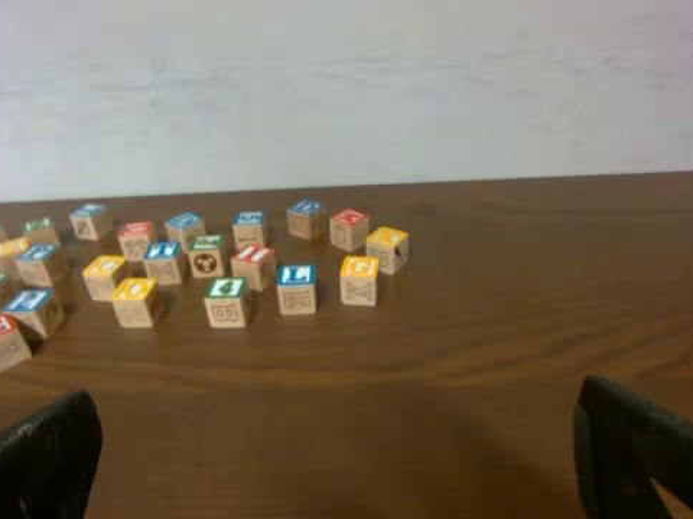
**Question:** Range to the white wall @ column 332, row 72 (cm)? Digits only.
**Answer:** 55

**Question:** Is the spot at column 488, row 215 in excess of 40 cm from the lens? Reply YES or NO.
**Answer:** YES

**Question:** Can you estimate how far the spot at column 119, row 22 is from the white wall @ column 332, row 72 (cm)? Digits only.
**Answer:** 25

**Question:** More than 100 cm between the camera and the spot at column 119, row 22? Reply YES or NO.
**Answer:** NO

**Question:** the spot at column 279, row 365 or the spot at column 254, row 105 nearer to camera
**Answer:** spot at column 279, row 365

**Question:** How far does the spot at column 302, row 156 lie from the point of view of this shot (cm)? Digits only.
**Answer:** 60

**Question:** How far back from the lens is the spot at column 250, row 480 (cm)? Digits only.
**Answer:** 27

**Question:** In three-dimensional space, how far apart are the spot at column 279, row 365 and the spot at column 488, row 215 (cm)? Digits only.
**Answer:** 31

